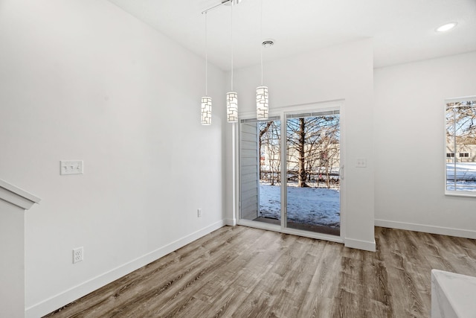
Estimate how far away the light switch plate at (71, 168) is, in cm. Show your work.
Opposite edges: (60, 168), (83, 167)
Physical size ≈ 20.7 cm
Size in pixels = √((83 - 60)² + (168 - 167)²) = 23 px
Focal length ≈ 230 px
Depth = focal length × physical size / size in pixels = 230 × 20.7 / 23 = 207.0 cm
